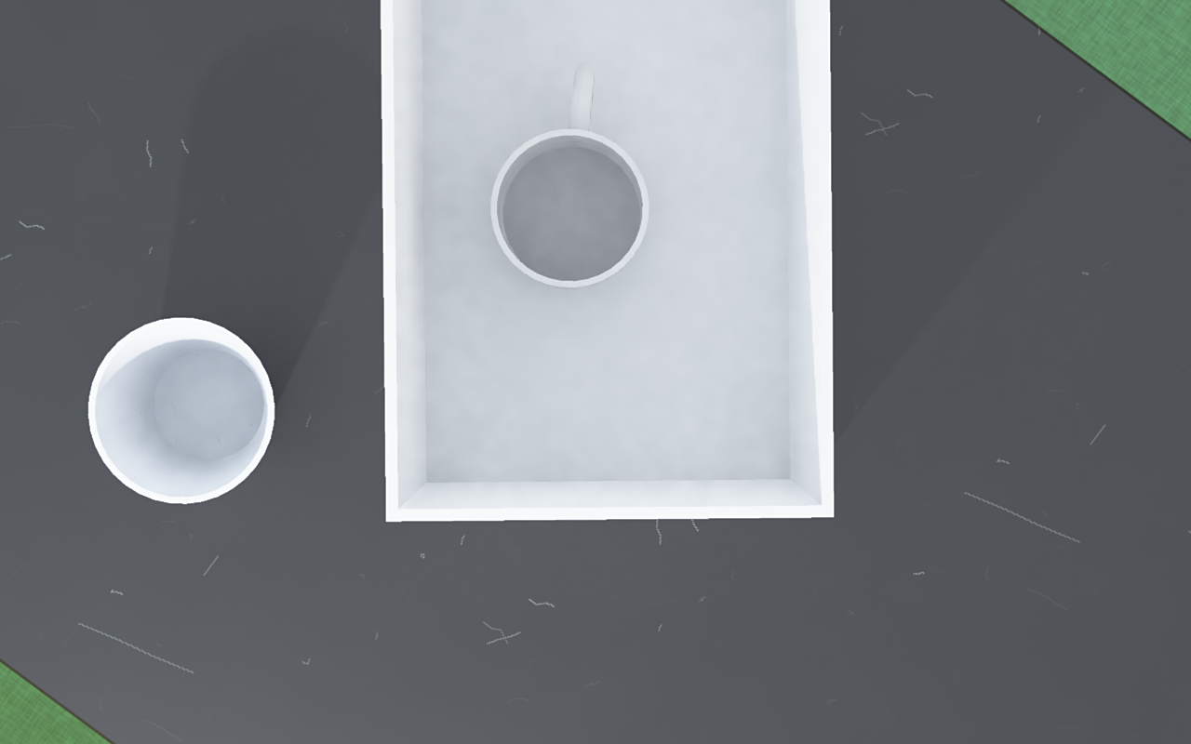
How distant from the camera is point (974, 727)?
1.524 meters

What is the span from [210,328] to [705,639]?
31.2 cm

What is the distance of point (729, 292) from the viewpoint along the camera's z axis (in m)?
1.517

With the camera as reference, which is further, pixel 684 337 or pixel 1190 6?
pixel 1190 6

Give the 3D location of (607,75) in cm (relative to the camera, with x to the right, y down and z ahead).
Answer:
(0.6, -15.4, 151.5)

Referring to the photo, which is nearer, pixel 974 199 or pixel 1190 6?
pixel 974 199

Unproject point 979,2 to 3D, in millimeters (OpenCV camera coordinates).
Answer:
(200, -193, 1518)

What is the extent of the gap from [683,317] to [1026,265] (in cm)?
18.1

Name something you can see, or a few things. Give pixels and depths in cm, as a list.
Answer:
- cup (181, 410): 151.8 cm

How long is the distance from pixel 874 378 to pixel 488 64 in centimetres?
26.0

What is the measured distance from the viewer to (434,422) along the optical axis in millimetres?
1519

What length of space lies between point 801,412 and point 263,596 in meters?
0.307

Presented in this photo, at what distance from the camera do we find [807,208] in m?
1.376

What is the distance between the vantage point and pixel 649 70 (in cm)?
151.5

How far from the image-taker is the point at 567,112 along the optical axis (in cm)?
151.6

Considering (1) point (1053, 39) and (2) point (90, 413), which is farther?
(1) point (1053, 39)

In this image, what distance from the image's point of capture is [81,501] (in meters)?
1.522

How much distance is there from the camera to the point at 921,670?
1524 mm
